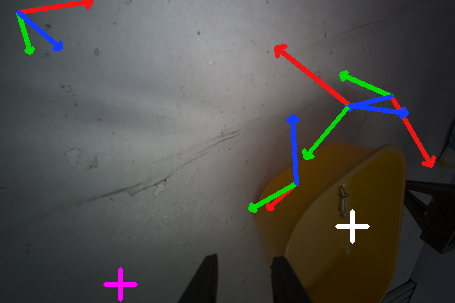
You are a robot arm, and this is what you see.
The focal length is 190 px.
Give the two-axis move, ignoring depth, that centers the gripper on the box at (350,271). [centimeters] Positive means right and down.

(16.1, 19.6)

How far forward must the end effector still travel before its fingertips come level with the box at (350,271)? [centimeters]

13.2

